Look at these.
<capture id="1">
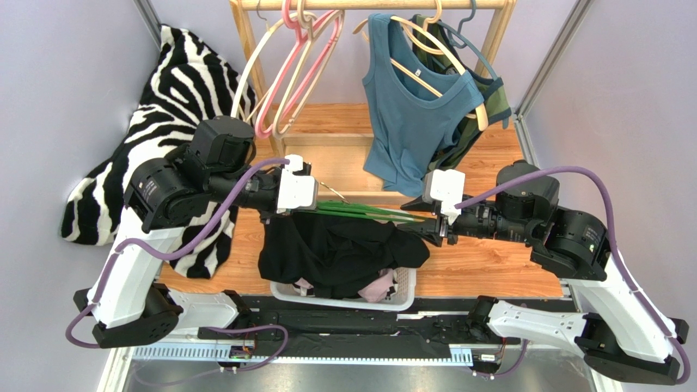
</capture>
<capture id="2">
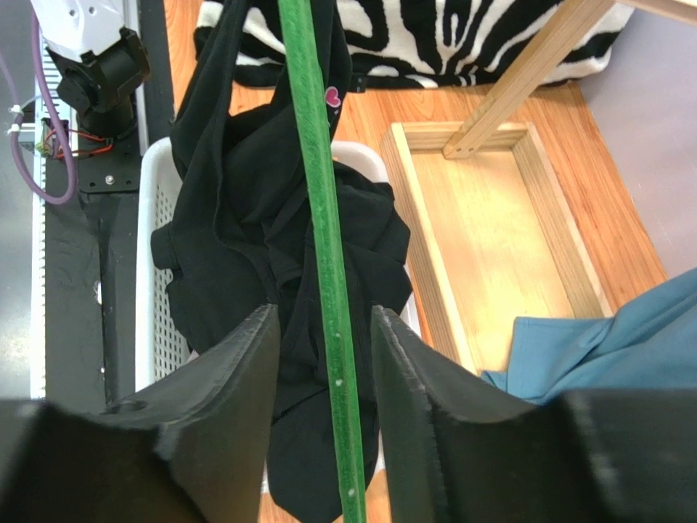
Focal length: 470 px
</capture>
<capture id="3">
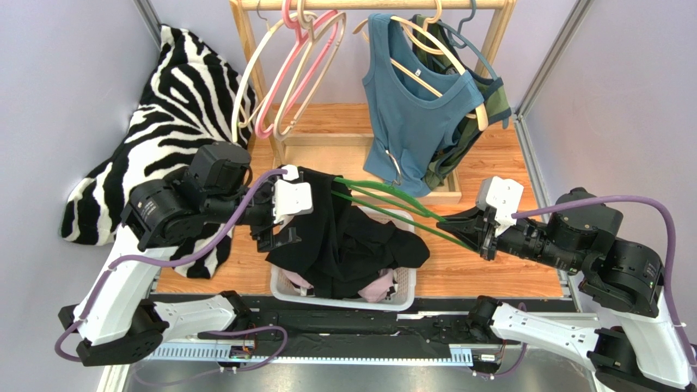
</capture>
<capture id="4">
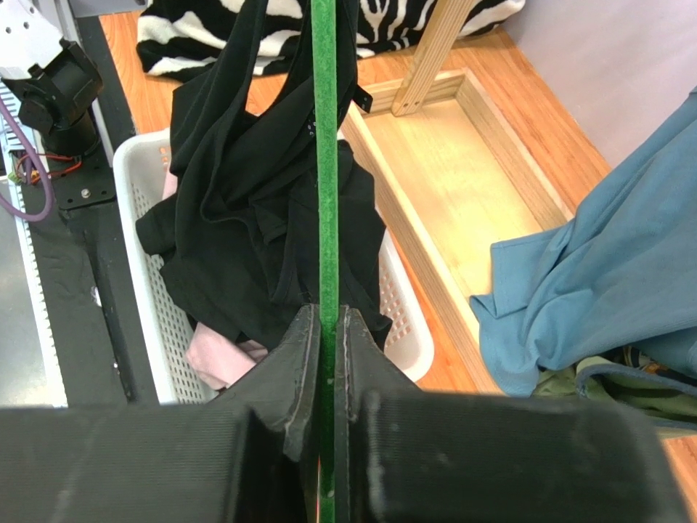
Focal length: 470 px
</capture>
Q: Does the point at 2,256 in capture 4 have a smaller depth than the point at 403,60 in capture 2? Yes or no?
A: Yes
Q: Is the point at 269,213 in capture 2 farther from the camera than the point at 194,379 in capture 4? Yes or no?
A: No
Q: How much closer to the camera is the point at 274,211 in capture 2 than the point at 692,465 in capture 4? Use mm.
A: 214 millimeters
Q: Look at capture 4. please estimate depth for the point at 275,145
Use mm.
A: 380 millimeters
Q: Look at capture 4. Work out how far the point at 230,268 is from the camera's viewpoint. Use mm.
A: 426 millimeters
